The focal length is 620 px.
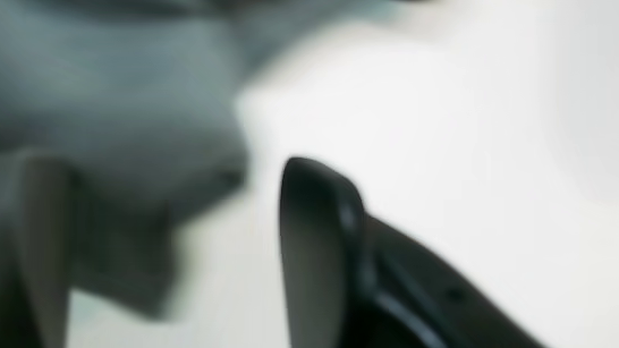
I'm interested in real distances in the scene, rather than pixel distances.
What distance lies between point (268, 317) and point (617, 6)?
0.719 feet

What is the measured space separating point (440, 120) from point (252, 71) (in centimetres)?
7.9

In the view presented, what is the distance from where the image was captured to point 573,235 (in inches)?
10.77

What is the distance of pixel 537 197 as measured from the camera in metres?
0.27

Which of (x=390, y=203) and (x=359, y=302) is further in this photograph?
(x=390, y=203)

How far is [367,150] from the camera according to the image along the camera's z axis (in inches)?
9.78

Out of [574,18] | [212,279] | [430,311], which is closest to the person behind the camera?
[430,311]

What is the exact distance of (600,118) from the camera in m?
0.30

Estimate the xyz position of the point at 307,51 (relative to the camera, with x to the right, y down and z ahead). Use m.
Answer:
(-0.002, -0.047, 0.252)

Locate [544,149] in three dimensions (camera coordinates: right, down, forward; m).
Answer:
(0.092, -0.009, 0.281)

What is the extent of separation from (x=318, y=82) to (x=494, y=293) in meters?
0.10

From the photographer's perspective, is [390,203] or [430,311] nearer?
[430,311]

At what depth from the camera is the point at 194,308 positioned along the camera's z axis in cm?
20.4

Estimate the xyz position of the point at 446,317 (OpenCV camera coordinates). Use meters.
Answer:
(0.016, 0.017, 0.077)

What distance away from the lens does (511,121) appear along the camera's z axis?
27.9 cm

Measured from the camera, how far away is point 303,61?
9.83 inches

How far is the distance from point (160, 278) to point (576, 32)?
0.21m

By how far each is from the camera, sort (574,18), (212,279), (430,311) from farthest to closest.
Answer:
1. (574,18)
2. (212,279)
3. (430,311)

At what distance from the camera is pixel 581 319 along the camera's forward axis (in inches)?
10.35

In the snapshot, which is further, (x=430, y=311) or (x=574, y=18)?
(x=574, y=18)

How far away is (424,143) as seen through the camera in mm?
259

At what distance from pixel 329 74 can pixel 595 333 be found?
14.4 cm
